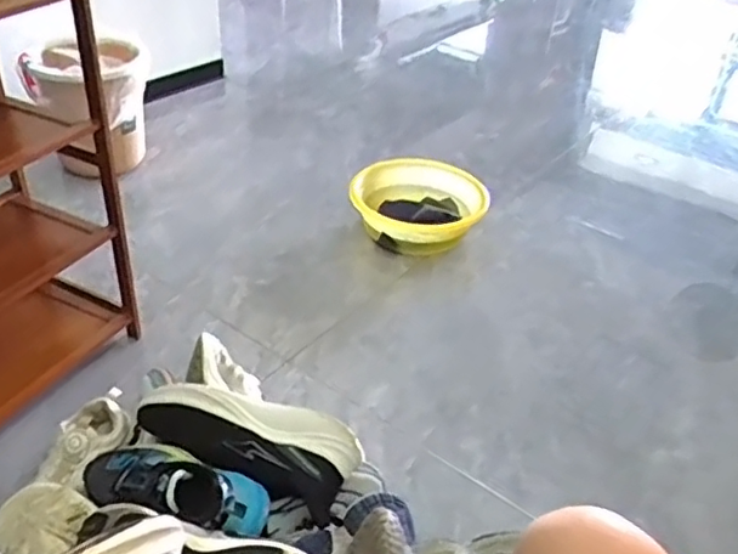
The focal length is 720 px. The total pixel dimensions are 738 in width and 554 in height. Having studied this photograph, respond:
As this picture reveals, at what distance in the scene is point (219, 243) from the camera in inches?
53.76

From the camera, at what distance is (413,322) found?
1302 millimetres

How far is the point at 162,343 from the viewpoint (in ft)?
4.056

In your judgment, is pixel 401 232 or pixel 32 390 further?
pixel 401 232

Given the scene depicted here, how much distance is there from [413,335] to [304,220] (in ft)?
1.598

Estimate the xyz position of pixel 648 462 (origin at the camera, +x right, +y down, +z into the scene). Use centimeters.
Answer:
(42.6, 28.2, 109.6)

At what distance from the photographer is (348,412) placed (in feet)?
3.758

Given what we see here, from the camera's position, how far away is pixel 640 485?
1.078 meters

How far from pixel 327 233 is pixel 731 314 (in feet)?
2.691

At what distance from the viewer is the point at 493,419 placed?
1.134 meters

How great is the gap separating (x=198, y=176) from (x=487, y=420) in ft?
2.855

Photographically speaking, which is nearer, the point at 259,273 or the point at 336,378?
the point at 336,378

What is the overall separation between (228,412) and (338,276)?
1.882 feet

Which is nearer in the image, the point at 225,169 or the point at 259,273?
the point at 259,273

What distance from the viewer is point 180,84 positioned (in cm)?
216.9

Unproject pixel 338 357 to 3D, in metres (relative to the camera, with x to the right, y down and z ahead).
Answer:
(-0.053, 0.139, 1.231)

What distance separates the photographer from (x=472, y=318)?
1326mm

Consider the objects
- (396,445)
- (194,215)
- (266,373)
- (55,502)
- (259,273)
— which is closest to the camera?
(55,502)

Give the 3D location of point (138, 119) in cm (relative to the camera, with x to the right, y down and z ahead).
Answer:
(-50.8, -34.7, 157.7)

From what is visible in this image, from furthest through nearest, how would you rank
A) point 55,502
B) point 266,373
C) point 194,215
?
point 194,215 > point 266,373 > point 55,502

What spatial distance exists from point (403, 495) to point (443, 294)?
0.442 metres

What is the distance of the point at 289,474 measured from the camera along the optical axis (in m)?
0.844

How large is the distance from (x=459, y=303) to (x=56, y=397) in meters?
0.718
